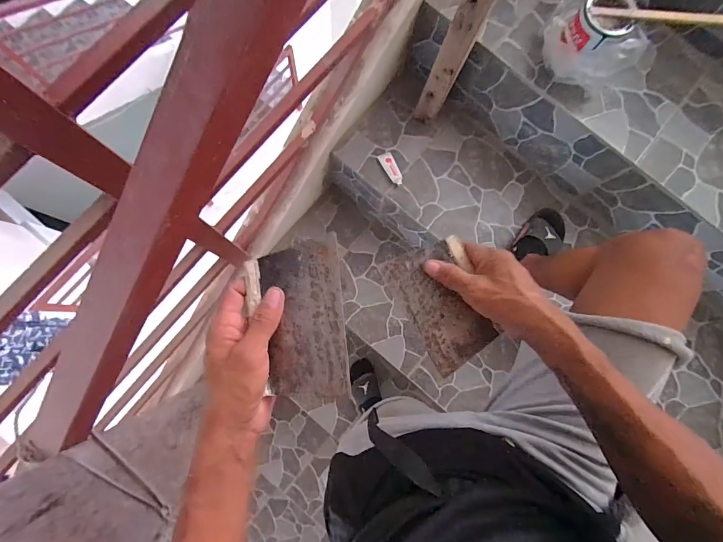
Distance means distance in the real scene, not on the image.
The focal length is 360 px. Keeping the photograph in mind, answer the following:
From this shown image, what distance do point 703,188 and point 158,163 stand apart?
96.6 centimetres

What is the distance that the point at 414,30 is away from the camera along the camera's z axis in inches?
32.75

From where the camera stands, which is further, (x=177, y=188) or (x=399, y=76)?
(x=399, y=76)

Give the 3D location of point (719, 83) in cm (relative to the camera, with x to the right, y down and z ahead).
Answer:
(72.5, -37.8, 73.4)

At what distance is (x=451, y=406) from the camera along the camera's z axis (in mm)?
1091

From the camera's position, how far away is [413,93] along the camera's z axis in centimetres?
95.0

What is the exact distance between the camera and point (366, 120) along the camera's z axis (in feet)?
3.135

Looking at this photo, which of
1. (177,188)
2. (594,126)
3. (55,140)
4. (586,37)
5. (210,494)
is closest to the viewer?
(210,494)

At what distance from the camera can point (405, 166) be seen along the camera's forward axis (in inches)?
37.10

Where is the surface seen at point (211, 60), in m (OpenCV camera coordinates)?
(-0.112, -0.157, 0.271)

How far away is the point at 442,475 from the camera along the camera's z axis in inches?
14.79

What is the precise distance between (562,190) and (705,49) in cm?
35.5

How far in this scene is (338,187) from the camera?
1106 mm

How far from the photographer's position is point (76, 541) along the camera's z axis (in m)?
0.373

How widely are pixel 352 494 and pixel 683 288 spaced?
1.457 ft

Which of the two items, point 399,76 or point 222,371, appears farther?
point 399,76

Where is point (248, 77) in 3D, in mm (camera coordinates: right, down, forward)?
(-92, -158, 296)

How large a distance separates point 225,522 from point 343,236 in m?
0.904

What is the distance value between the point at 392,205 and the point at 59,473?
31.69 inches

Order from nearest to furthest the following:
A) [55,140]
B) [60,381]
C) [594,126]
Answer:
[55,140]
[60,381]
[594,126]

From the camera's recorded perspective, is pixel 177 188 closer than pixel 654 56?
Yes

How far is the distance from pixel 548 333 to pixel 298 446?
1.311m

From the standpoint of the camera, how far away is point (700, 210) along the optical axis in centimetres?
73.5
